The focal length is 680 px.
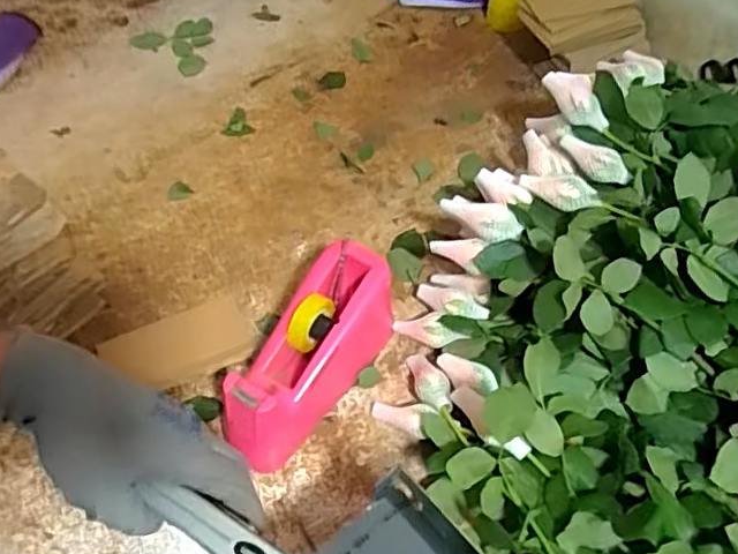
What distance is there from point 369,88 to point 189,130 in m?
0.240

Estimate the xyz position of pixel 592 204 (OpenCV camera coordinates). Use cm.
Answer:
(21.5, -6.9, 64.3)

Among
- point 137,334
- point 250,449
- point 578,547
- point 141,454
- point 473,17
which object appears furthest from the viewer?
point 473,17

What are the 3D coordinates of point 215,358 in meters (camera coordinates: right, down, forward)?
(-0.150, 0.079, 0.669)

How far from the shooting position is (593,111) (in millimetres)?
680

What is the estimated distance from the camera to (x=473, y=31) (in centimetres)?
98.2

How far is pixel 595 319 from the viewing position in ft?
1.925

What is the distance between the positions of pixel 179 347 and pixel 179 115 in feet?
1.084

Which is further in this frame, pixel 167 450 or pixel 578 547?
pixel 578 547

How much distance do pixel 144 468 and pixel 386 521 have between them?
0.508ft

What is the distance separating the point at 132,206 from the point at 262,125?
0.625 feet

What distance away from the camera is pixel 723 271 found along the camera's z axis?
0.600 metres

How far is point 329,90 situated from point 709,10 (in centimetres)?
50.6

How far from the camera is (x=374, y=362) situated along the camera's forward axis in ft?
2.203

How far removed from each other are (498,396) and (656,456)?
17.4 centimetres

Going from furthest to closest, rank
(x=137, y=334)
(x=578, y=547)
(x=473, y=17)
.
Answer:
1. (x=473, y=17)
2. (x=137, y=334)
3. (x=578, y=547)

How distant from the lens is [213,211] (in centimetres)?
78.1

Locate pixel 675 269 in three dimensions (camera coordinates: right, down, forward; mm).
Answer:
(278, -7, 603)

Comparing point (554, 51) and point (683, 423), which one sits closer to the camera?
point (683, 423)

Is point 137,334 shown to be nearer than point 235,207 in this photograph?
Yes

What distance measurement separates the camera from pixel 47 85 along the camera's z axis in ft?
2.867

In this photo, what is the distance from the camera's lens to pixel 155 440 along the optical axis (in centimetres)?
39.9

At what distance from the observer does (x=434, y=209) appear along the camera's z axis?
787 millimetres
